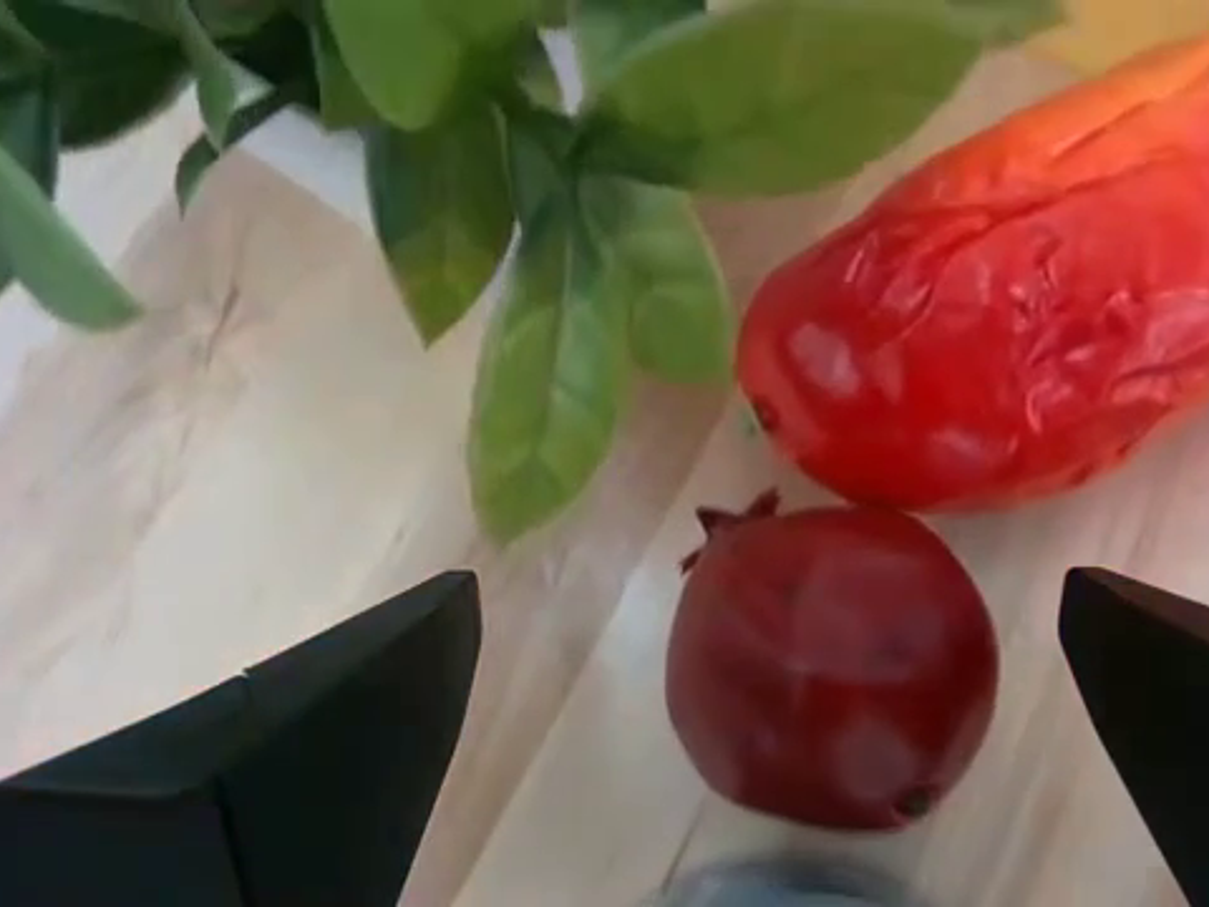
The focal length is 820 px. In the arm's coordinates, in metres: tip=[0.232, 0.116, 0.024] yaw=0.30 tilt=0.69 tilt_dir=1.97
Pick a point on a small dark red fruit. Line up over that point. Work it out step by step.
Small dark red fruit: at (834, 653)
Spot straight below the gripper: (783, 603)
Gap right in the picture ≈ 0.006 m
Gap up in the picture ≈ -0.006 m
Picture right, in the arm's axes = (cos(yaw), sin(yaw)) = (cos(0.30), sin(0.30)) = (0.955, 0.296)
Picture up, in the arm's axes = (-sin(yaw), cos(yaw)) = (-0.296, 0.955)
Move = gap right × picture right + gap up × picture up = 0.006 × (0.955, 0.296) + (-0.006) × (-0.296, 0.955) = (0.008, -0.004) m
New position = tip + move = (0.232, 0.116) + (0.008, -0.004) = (0.240, 0.112) m
Distance to move = √(0.008² + (-0.004)²) = 0.009 m
Already lined up (within 0.02 m)? 0.009 < 0.02, so yes
